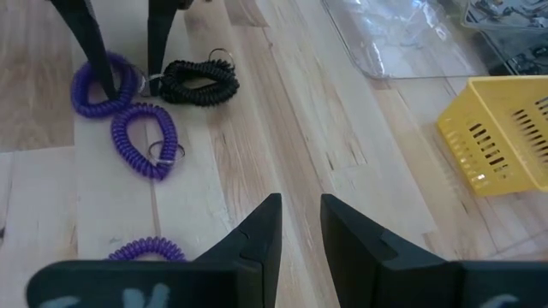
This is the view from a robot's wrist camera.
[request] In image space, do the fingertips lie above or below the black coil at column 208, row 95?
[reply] The fingertips appear below the black coil at column 208, row 95 in the frame.
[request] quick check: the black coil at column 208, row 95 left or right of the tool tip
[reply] It's left for the black coil at column 208, row 95.
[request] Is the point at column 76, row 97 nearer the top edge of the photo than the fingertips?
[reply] Yes.
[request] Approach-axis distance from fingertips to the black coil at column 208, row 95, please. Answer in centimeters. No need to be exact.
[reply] 12 cm along the approach axis.
